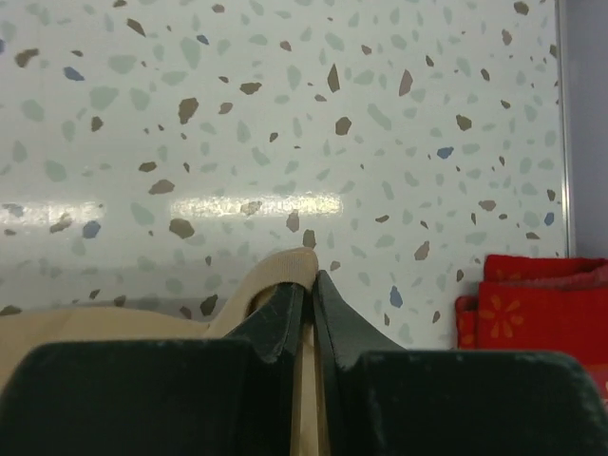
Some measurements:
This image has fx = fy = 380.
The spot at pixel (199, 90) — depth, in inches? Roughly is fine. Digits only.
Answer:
13
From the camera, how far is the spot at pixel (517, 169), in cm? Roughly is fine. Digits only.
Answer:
40
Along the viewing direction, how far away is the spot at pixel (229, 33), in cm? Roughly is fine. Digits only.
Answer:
33
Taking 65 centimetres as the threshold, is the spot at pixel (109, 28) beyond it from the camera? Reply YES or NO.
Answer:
NO
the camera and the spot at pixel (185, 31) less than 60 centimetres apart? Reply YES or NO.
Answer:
YES
